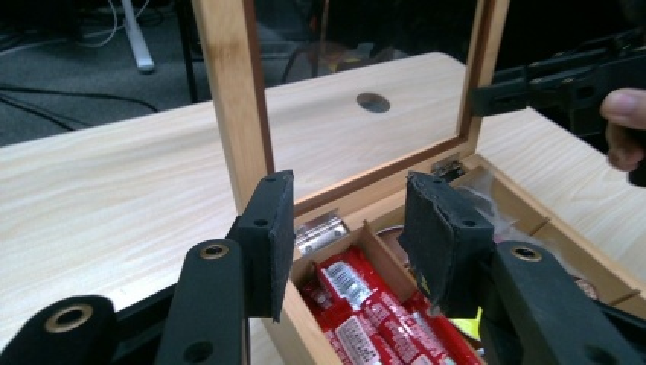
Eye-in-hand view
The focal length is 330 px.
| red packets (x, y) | [366, 312] |
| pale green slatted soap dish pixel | No pale green slatted soap dish in this image |
